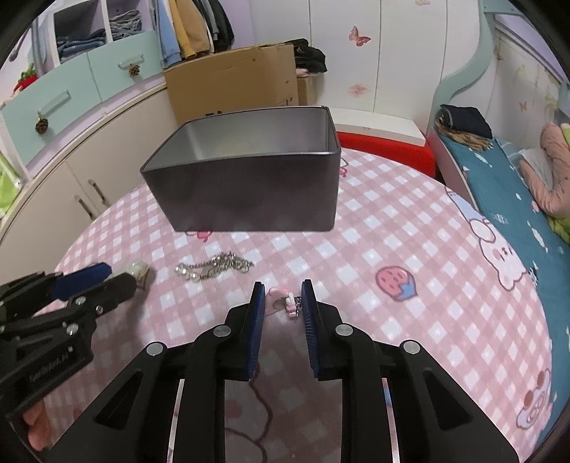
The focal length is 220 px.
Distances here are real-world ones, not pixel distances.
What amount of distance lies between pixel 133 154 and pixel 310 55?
3.051ft

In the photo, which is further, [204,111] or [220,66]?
[204,111]

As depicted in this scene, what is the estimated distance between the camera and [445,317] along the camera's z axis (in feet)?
0.370

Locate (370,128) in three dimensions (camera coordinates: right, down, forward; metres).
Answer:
(0.468, -0.569, 0.983)

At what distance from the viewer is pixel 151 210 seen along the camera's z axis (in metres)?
0.213

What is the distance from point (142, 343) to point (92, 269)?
0.069 m

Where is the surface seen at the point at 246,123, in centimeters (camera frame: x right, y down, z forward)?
(-3.3, -10.9, 19.0)

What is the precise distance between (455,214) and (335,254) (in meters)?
0.138

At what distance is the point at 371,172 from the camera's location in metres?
0.214

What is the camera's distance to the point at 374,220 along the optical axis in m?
0.173

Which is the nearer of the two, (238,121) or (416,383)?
(416,383)

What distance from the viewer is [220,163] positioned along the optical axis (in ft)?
0.417

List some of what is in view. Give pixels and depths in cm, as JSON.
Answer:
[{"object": "small pink charm", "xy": [285, 303], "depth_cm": 13.7}]

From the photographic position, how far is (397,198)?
187 millimetres

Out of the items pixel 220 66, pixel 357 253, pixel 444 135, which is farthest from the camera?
pixel 444 135

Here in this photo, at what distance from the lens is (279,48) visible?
1.873 feet

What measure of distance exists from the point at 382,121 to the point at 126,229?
1.303 metres

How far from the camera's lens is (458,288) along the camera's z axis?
124mm
